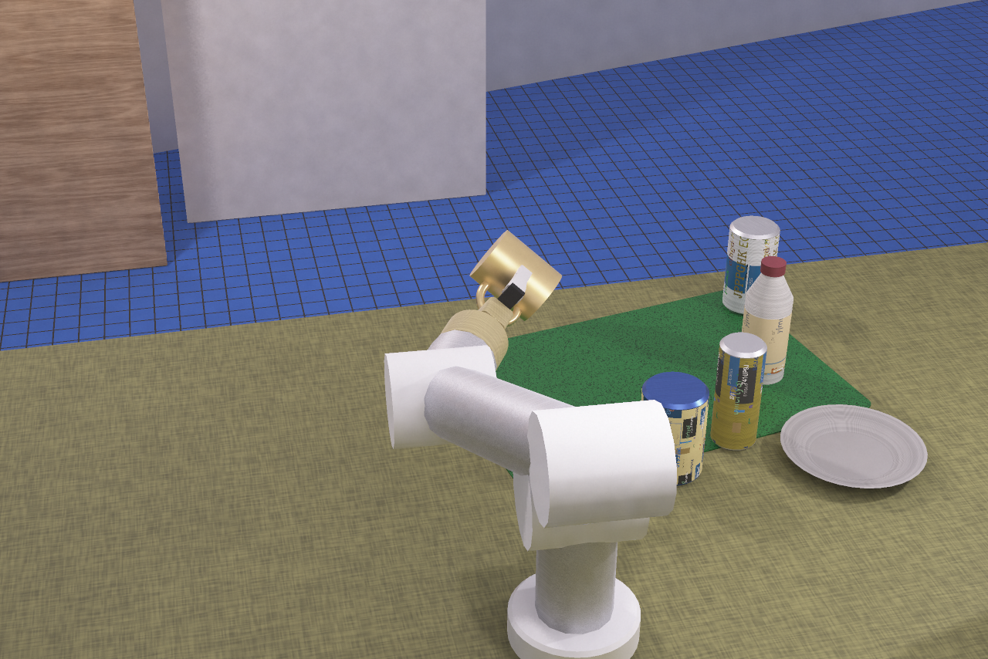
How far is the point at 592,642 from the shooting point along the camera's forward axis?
1.306m

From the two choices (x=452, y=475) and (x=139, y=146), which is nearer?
(x=452, y=475)

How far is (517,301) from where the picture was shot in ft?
5.007

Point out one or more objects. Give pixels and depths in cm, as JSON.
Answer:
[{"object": "bottle", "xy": [770, 315], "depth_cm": 169.6}, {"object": "can", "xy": [738, 390], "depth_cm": 157.9}]

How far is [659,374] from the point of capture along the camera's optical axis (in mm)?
1562

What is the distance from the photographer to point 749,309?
1.711 m

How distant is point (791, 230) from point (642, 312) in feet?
5.583

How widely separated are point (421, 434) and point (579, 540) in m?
0.229

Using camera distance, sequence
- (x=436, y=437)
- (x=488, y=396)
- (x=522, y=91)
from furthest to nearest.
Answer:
(x=522, y=91) > (x=436, y=437) > (x=488, y=396)

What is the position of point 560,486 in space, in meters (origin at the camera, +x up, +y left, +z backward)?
(-0.126, -0.054, -1.126)

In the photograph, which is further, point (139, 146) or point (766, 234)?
point (139, 146)

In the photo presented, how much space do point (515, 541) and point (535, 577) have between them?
106 millimetres

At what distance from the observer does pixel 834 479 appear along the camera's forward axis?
155.5cm

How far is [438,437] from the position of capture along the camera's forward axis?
1408 millimetres

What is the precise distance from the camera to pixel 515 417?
124.1cm

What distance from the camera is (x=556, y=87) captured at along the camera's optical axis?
4.333m

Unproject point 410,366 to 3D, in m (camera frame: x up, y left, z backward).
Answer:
(-0.037, 0.084, -1.398)

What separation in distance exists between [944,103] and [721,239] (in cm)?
120.9
